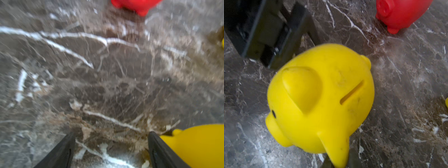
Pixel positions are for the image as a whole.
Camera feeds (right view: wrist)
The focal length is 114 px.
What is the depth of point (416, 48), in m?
0.275
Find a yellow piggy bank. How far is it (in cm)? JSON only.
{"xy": [320, 99], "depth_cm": 7.6}
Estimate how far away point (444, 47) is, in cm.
28.9
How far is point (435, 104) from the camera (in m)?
0.225
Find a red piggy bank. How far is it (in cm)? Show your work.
Position in the image: (402, 8)
Endpoints: (376, 12), (425, 12)
Apparent span = 425 - 376 = 49 px
Physical span ~ 9.7 cm
Depth = focal length * physical span / apparent span = 114 * 9.7 / 49 = 22.6 cm
